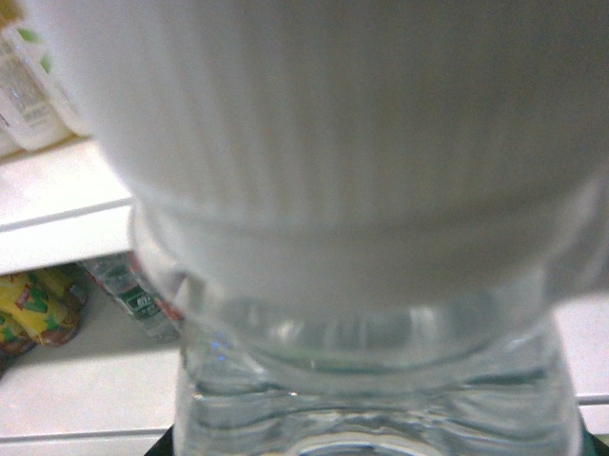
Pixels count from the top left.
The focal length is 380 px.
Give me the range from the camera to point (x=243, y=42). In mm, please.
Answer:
173 mm
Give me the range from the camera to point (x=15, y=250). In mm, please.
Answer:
260 mm
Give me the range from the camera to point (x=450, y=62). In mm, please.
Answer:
156 mm
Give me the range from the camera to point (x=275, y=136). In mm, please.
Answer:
189 mm
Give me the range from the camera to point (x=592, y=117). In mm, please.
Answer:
174 mm
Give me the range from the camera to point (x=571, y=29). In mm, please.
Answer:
152 mm
